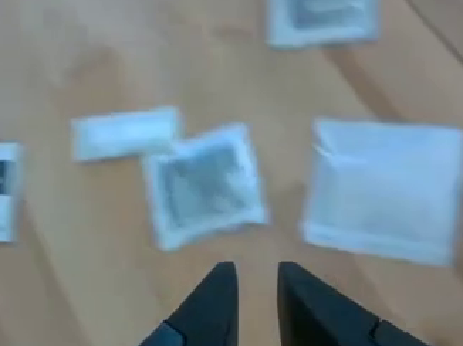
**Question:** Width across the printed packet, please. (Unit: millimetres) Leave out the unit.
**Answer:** 58

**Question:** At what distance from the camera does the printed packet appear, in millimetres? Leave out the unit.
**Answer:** 230

